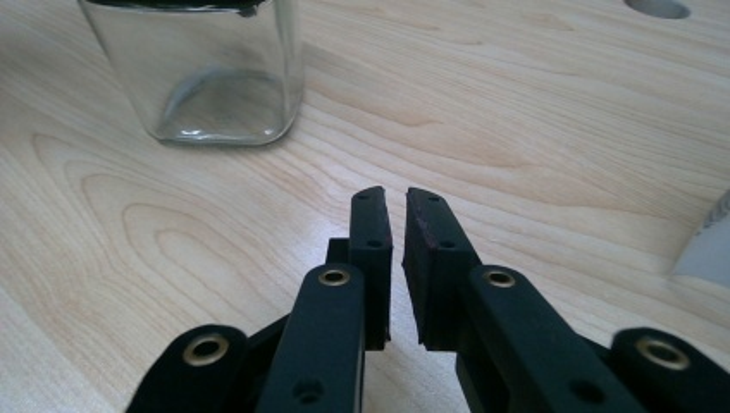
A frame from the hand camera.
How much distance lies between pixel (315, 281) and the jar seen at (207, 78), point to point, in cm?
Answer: 11.6 cm
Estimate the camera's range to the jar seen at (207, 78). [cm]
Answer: 14.9 cm
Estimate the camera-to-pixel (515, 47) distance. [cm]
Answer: 25.1 cm
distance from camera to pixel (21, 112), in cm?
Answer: 19.1 cm
